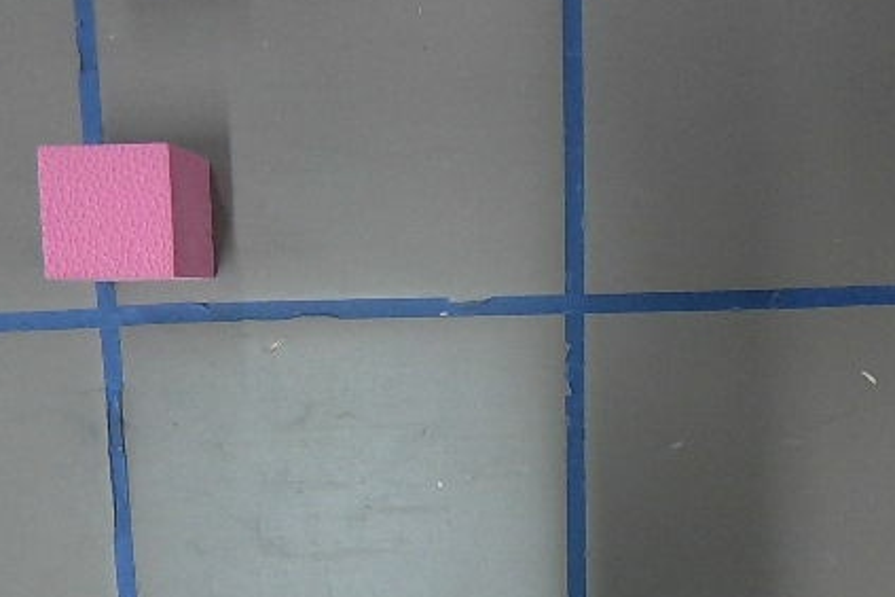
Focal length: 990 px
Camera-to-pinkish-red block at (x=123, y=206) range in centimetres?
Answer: 44.2
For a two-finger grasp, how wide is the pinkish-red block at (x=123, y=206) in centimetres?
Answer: 7.8
